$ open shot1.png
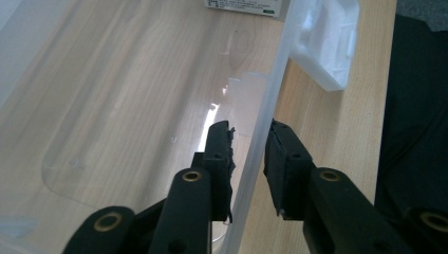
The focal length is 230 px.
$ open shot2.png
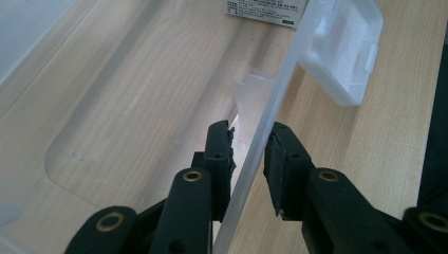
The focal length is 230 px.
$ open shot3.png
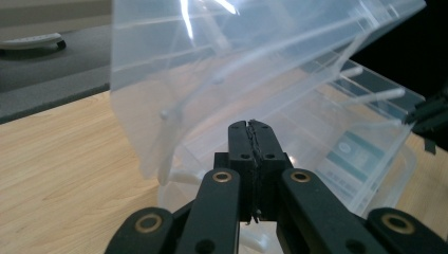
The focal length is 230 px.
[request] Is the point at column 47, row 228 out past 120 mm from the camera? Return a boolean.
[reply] True
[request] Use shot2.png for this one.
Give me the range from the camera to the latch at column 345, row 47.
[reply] 130 mm.
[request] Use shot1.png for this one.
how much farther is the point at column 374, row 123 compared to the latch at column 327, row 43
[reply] 38 mm.
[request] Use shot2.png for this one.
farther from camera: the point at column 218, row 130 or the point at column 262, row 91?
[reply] The point at column 262, row 91.
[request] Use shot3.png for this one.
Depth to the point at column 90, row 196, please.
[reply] 317 mm.
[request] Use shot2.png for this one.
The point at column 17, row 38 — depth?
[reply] 247 mm.
